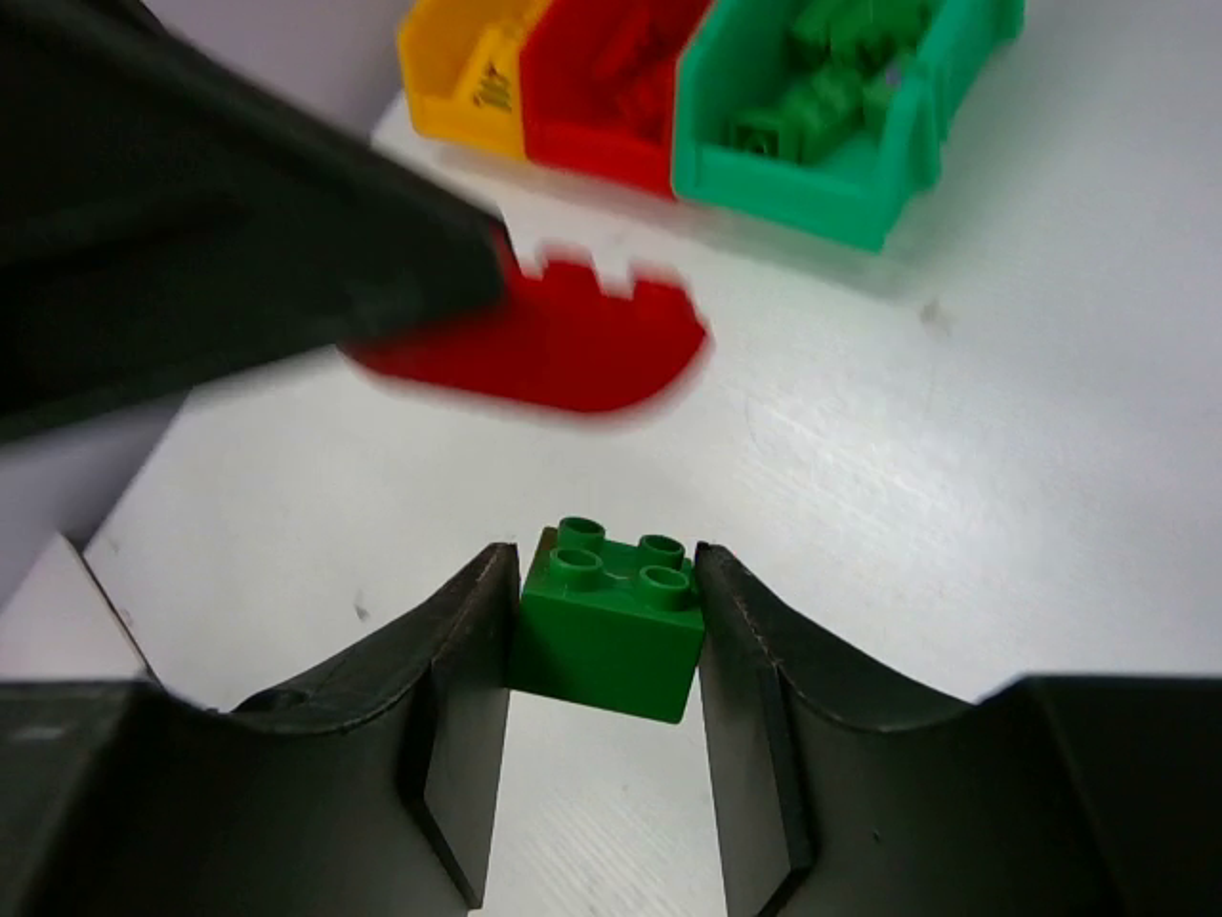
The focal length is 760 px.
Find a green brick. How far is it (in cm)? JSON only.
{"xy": [608, 635], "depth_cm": 12.7}
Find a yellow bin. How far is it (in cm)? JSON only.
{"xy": [461, 46], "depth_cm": 53.3}
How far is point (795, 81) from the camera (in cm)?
42.4
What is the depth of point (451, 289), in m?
0.11
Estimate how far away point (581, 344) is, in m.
0.12
